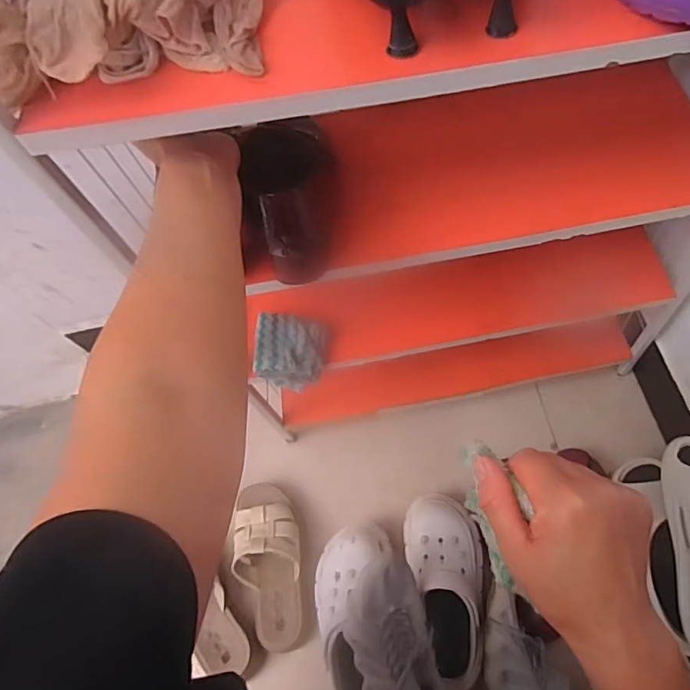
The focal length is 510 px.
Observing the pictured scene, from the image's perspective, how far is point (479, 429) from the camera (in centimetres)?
86.9

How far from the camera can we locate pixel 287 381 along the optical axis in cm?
66.7

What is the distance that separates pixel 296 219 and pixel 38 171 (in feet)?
0.593

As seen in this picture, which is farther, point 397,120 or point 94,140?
point 397,120

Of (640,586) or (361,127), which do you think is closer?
(640,586)

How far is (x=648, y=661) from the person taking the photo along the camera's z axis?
23.6 cm

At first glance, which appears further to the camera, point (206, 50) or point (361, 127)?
point (361, 127)

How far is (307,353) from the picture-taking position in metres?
0.657

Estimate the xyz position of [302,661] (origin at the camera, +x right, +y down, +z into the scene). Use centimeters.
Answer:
(-5.2, 46.6, 76.1)

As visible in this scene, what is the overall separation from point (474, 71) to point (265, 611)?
0.742m

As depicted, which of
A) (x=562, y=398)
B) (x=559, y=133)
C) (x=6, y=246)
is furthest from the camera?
(x=562, y=398)

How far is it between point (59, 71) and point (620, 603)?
445 mm

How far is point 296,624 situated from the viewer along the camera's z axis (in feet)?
2.444

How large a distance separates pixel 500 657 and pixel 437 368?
0.427m

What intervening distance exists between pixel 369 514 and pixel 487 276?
44.9cm

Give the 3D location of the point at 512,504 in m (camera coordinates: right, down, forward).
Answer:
(0.098, 0.091, 0.277)

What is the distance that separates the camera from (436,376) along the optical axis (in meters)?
0.858

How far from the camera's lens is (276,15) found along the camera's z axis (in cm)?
39.1

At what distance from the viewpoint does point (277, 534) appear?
798mm

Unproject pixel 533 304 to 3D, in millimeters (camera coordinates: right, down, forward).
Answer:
(284, -60, 708)

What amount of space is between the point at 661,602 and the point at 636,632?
1.533 ft

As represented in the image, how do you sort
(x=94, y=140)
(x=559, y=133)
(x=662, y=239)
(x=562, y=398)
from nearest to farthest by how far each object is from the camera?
(x=94, y=140) < (x=559, y=133) < (x=662, y=239) < (x=562, y=398)

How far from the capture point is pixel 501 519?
0.275m
